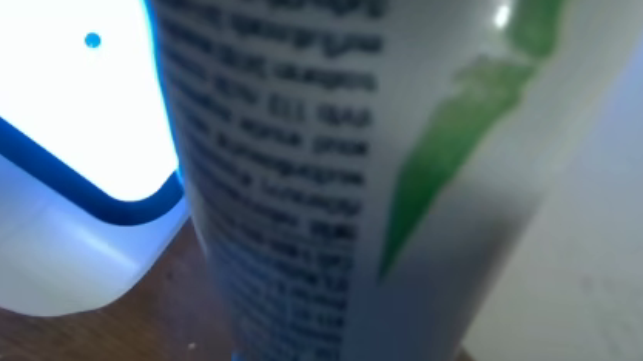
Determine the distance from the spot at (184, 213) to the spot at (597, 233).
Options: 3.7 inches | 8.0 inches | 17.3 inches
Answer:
8.0 inches
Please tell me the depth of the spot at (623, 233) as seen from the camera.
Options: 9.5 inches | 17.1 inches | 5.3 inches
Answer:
9.5 inches
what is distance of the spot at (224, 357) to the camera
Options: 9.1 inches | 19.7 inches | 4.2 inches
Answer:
9.1 inches
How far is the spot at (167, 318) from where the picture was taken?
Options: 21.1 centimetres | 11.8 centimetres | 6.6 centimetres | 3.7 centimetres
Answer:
21.1 centimetres
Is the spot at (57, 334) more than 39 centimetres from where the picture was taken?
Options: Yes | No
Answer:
No
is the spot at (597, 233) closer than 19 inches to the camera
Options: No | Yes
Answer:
Yes
